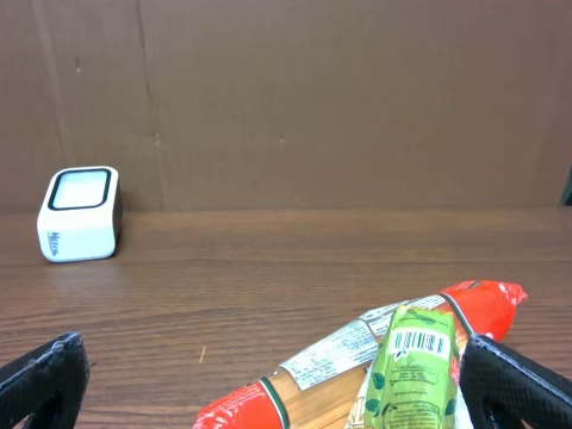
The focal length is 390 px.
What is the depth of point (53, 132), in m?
0.596
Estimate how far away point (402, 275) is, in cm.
46.4
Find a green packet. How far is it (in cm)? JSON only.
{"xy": [411, 392], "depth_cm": 20.8}
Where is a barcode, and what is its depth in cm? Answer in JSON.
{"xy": [411, 340], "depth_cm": 23.9}
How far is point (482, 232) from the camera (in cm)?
56.5
